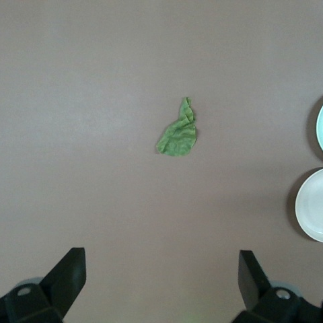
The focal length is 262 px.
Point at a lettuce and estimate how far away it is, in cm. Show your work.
Pixel: (178, 134)
Edge pixels: (172, 123), (196, 138)
Apparent size = √((196 - 172)² + (138 - 123)²) = 28 px
Real size ≈ 6.9 cm
Depth = focal length × real size / apparent size = 262 × 6.9 / 28 = 64.6 cm
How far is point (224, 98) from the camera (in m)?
0.643
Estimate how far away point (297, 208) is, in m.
0.652
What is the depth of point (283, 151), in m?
0.657
